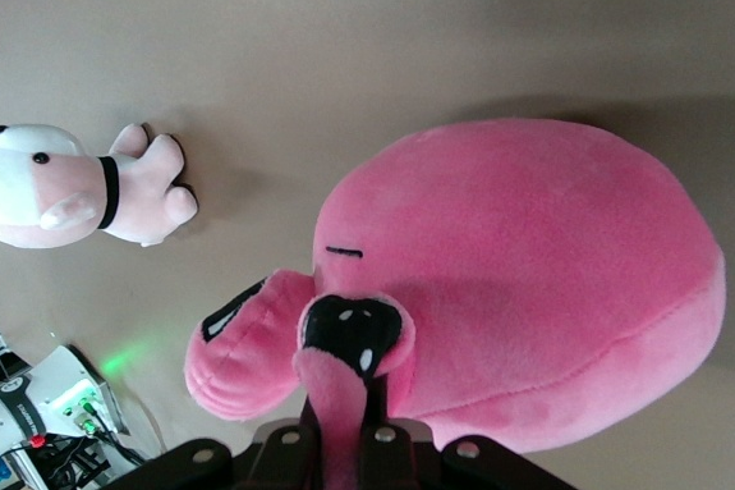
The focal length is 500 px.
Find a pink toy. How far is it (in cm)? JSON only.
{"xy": [520, 268], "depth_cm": 18.4}
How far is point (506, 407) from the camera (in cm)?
17.4
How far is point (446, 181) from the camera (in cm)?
20.9
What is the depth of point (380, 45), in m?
0.326
